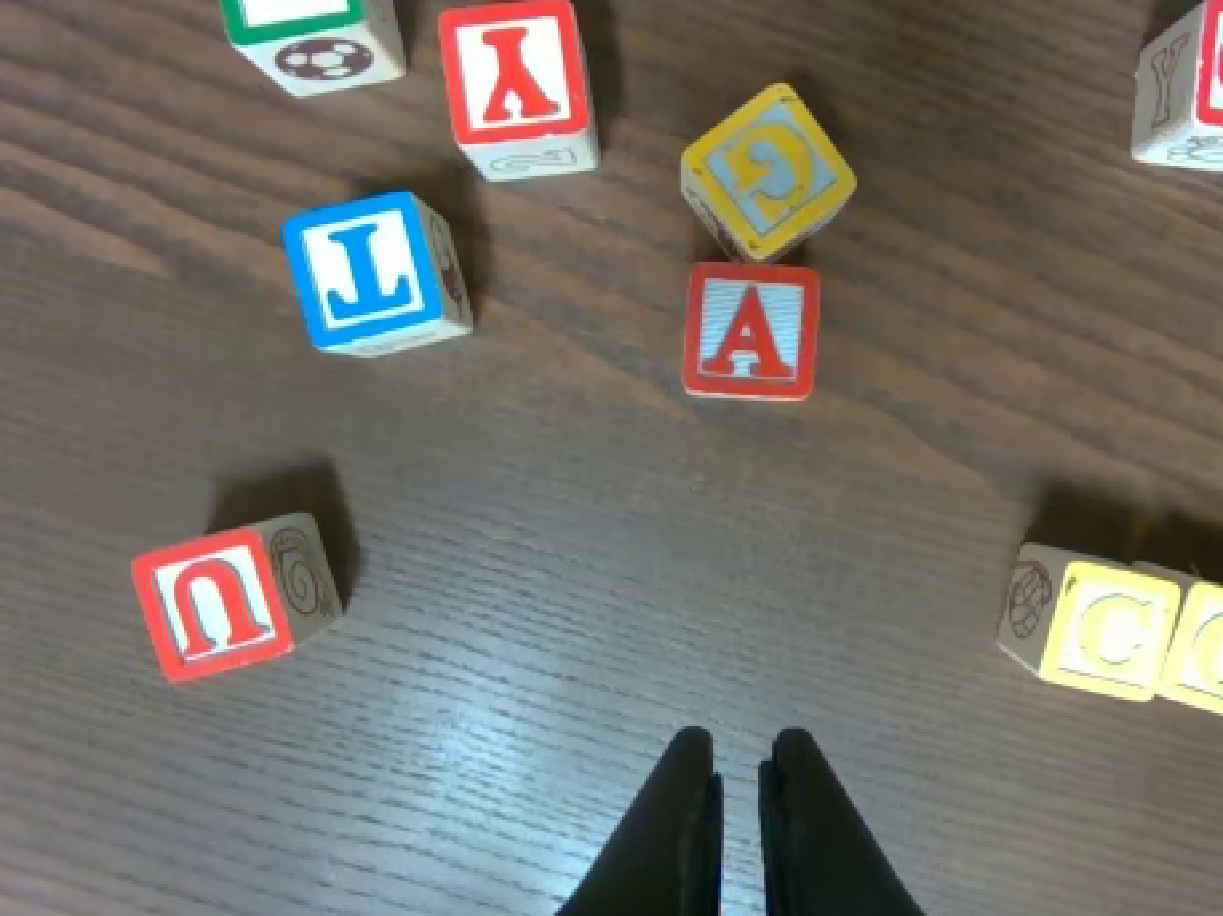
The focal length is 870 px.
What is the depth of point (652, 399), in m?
0.228
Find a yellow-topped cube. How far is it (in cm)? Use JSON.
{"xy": [767, 177], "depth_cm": 19.7}
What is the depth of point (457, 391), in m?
0.225
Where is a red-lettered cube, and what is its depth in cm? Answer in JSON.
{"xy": [233, 588], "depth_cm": 19.5}
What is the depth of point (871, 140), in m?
0.227
